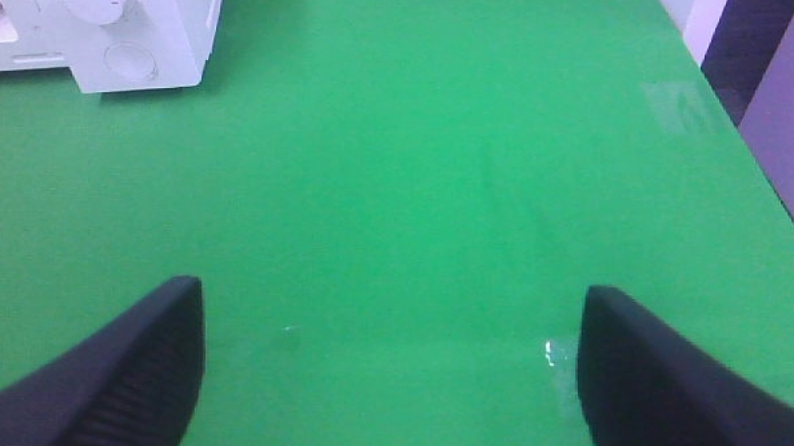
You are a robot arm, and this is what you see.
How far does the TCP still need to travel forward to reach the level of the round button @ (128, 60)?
38.3 cm ahead.
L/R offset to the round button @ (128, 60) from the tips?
About 18.8 cm left.
